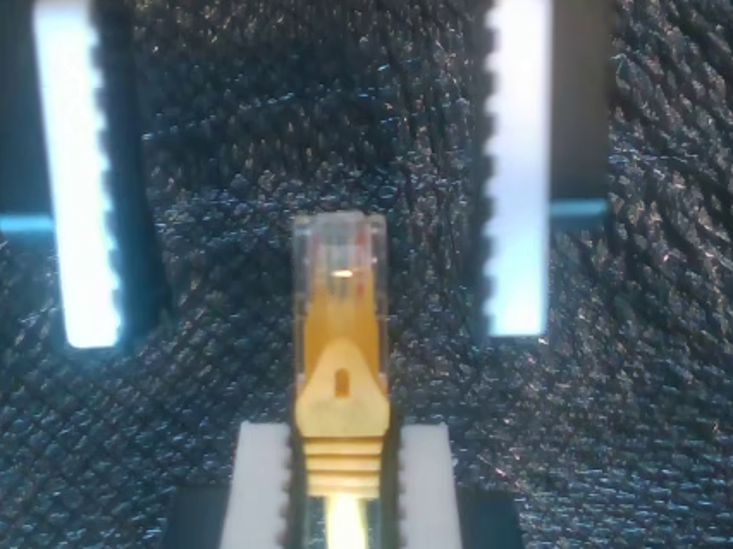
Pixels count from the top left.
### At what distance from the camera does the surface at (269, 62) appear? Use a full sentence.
From where the picture was taken, the surface at (269, 62) is about 18.1 in away.

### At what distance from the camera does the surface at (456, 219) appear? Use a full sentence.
From where the picture was taken, the surface at (456, 219) is about 17.7 in away.

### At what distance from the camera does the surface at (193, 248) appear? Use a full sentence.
From where the picture was taken, the surface at (193, 248) is about 17.6 in away.

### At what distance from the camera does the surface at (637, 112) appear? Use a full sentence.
From where the picture was taken, the surface at (637, 112) is about 17.9 in away.

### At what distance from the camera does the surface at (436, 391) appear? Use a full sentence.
From where the picture was taken, the surface at (436, 391) is about 17.3 in away.

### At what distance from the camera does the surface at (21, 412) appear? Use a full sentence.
From where the picture was taken, the surface at (21, 412) is about 17.3 in away.

